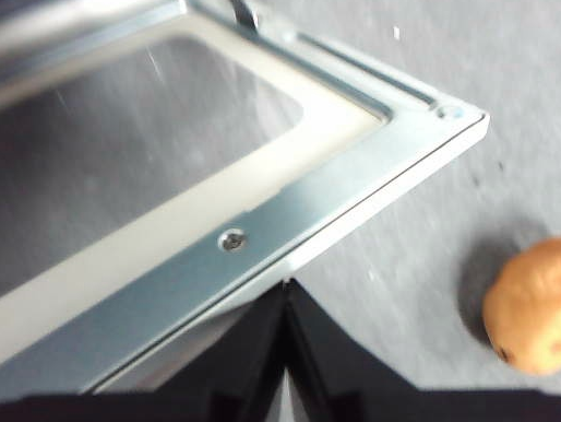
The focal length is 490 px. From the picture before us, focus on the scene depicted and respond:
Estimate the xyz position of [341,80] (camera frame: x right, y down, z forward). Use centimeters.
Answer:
(2.4, -5.3, 19.8)

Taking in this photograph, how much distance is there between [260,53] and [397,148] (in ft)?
0.382

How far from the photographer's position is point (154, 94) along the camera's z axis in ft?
0.874

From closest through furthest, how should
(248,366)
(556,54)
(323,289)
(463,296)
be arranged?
(248,366), (323,289), (463,296), (556,54)

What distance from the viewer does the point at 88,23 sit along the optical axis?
0.837ft

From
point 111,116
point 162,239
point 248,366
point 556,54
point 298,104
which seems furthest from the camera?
point 556,54

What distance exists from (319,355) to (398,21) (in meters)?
0.290

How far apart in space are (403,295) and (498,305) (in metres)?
0.052

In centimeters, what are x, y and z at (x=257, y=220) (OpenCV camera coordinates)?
(-0.7, 0.3, 14.3)

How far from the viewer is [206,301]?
123 millimetres

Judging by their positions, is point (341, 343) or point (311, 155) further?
point (311, 155)

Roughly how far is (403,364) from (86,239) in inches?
7.39

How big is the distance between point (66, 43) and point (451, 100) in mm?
195

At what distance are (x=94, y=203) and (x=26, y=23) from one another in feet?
0.303

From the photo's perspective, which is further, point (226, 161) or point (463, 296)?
point (463, 296)

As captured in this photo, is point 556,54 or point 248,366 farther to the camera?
point 556,54

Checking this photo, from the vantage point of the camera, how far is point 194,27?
0.277 m

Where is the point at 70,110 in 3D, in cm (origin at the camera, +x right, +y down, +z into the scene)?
(-10.7, -5.1, 25.2)

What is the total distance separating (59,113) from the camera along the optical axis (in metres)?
0.250

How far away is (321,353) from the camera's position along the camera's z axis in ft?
0.297

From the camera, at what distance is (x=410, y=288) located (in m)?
0.299

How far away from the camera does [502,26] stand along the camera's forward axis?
355 mm

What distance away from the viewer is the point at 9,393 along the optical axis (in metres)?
0.117
